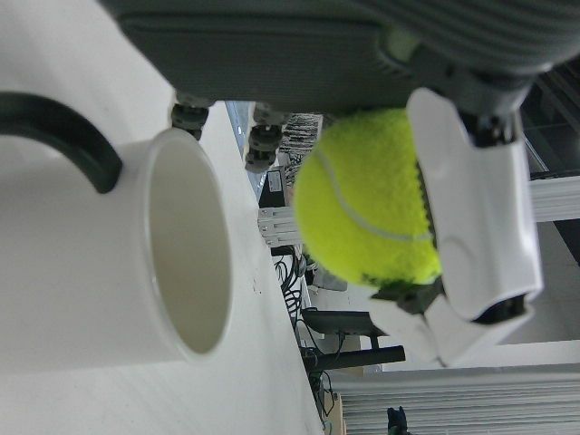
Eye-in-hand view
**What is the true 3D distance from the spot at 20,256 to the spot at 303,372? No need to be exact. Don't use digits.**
thirty-eight inches

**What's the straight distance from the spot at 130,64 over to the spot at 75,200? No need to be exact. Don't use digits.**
nine inches

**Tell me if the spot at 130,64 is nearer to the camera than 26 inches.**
yes

